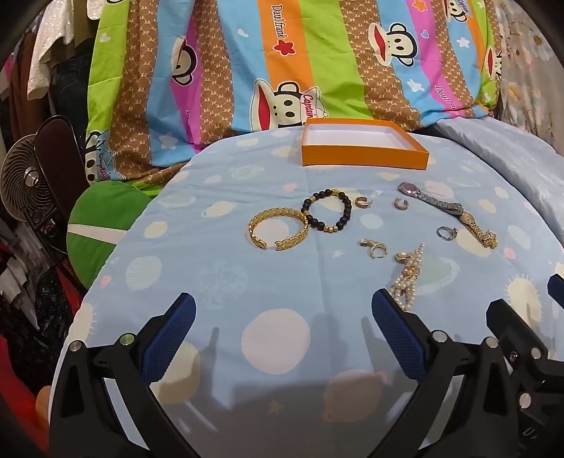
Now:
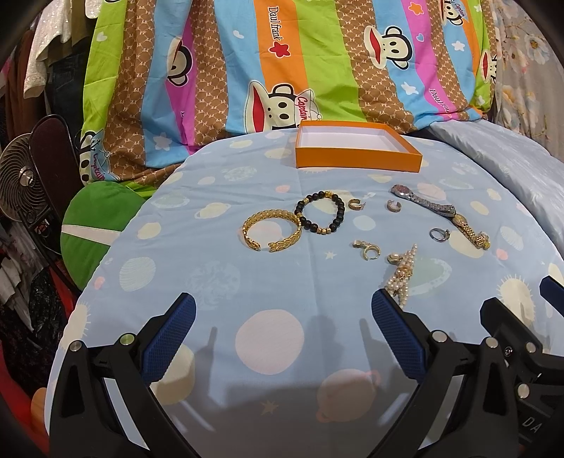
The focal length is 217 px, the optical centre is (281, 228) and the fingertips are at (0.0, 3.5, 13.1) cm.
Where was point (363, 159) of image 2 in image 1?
[370, 157]
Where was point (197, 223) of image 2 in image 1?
[204, 222]
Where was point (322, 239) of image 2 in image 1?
[328, 237]
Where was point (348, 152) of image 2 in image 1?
[355, 149]
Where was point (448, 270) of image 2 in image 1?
[456, 269]
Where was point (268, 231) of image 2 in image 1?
[274, 229]
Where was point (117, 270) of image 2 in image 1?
[123, 269]
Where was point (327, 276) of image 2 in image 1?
[334, 275]
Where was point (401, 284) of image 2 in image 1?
[408, 283]
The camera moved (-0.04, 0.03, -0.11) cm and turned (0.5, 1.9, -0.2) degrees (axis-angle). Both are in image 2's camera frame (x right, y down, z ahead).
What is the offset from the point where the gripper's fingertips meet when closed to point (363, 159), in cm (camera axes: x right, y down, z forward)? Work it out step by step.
In image 1: (370, 157)
Lens distortion: too large to triangulate
Depth ≈ 30.2 cm
Right of the camera ≈ 12.4 cm
Down from the camera ≈ -10.5 cm
From the fingertips = (right, down, depth) − fingertips = (12.4, -10.5, 30.2) − (0.0, 3.5, 13.1) = (12.4, -14.0, 17.1) cm
Is that point where the fingertips would close? no
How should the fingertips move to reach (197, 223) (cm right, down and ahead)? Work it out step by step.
In image 1: (204, 222)
Lens distortion: small
With the camera's turn undone = (204, 222) rotated by (-0.5, -1.9, 0.2) degrees = (196, 224)
Parallax in x = 196 − 197 = -1 px, too small to triangulate
Depth ≈ 24.2 cm
Right of the camera ≈ -9.9 cm
Down from the camera ≈ -0.6 cm
From the fingertips = (right, down, depth) − fingertips = (-9.9, -0.6, 24.2) − (0.0, 3.5, 13.1) = (-9.9, -4.1, 11.1) cm
Is that point where the fingertips would close? no
